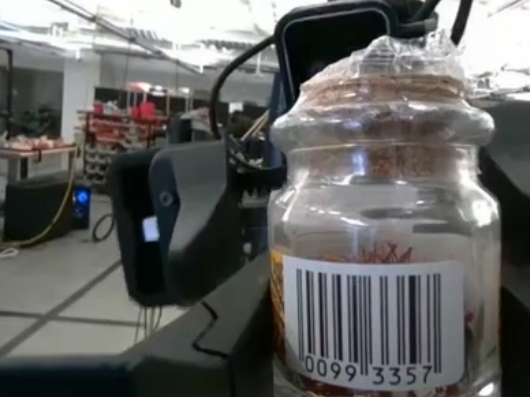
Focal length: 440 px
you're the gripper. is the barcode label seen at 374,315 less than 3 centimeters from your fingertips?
no
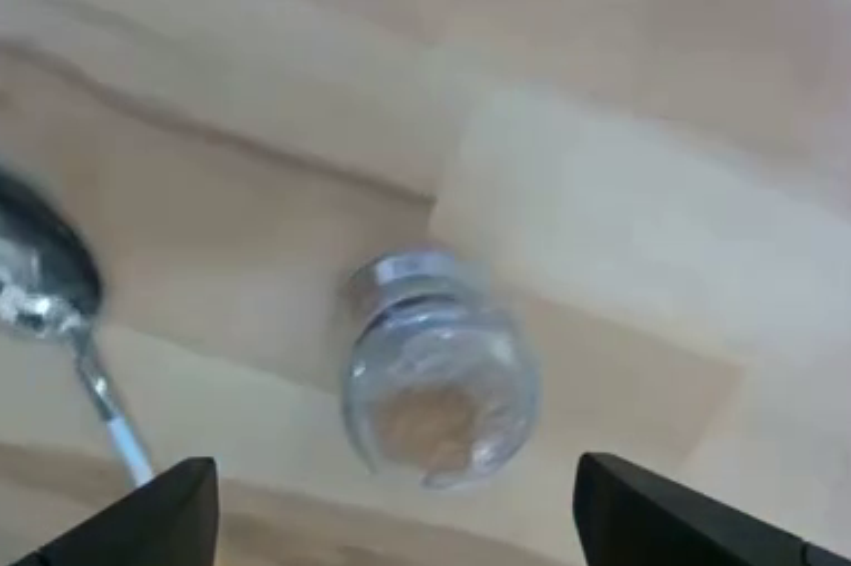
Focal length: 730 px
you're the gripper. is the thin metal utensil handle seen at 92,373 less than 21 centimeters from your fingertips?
yes
